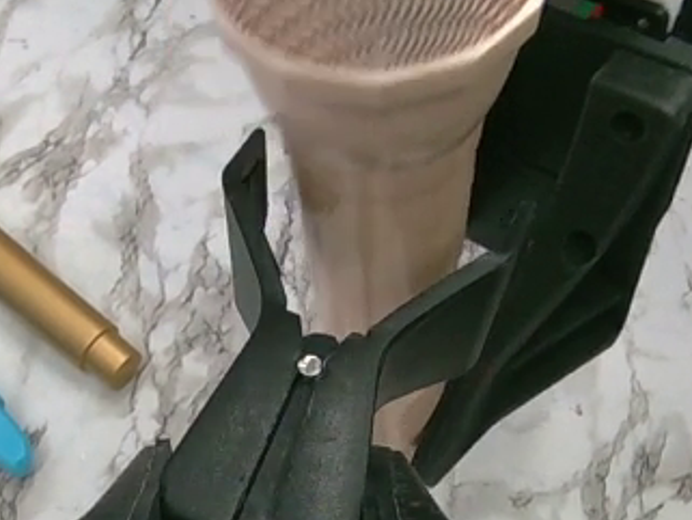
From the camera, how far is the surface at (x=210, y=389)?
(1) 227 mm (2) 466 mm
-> 2
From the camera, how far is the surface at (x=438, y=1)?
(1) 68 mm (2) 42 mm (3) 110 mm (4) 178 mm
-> 3
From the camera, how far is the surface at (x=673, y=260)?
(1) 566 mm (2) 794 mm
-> 1
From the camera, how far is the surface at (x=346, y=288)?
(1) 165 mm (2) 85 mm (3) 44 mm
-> 1
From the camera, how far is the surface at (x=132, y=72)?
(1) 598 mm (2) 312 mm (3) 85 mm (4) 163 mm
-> 1
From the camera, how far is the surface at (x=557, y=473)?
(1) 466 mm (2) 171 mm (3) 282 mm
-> 1
